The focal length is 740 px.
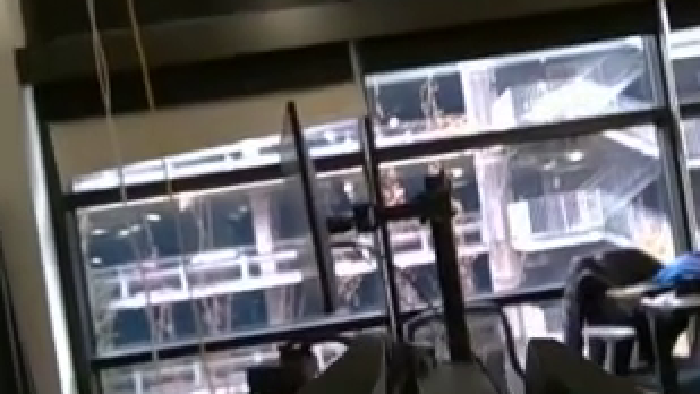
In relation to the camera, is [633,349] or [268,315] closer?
[633,349]

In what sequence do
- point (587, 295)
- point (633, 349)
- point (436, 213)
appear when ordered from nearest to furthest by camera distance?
point (436, 213) < point (633, 349) < point (587, 295)

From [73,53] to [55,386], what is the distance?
64.14 inches

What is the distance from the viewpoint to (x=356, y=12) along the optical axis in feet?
12.284

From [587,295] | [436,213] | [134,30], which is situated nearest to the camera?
[436,213]

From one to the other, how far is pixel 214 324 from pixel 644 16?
8.837ft

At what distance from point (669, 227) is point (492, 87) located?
115.3 cm

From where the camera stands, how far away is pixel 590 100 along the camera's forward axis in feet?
12.254

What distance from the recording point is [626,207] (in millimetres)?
3677

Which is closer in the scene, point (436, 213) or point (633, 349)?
point (436, 213)

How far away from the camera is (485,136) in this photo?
147.49 inches

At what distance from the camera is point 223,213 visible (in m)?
3.701

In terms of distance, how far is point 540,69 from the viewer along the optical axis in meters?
3.762

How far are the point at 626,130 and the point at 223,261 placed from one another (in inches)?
84.50

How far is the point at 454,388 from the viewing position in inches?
50.82

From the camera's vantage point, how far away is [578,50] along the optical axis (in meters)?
3.763

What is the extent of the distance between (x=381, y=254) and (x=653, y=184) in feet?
4.890

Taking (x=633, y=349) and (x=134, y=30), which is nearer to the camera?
(x=633, y=349)

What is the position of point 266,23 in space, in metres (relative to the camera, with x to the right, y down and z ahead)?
(-0.408, -0.857, 3.757)

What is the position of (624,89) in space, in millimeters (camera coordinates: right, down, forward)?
(1411, -550, 3733)

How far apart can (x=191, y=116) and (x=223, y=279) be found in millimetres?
832

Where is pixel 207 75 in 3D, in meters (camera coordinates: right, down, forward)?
(-0.706, -0.601, 3.782)

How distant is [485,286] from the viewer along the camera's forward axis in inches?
144.42
